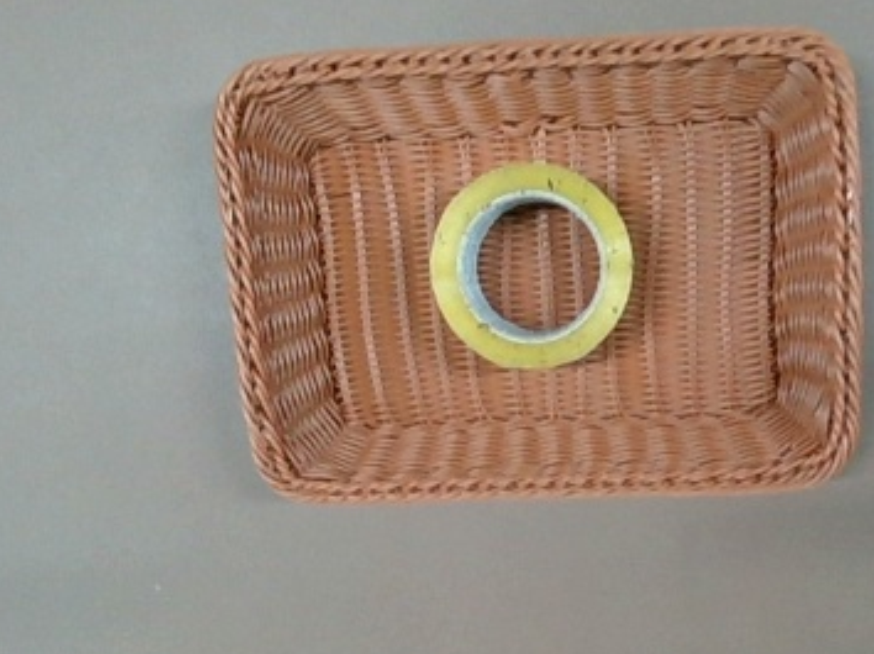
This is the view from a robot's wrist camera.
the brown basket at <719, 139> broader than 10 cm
yes
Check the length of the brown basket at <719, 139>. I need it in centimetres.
34.4 cm
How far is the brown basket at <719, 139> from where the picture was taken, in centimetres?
56.1 cm
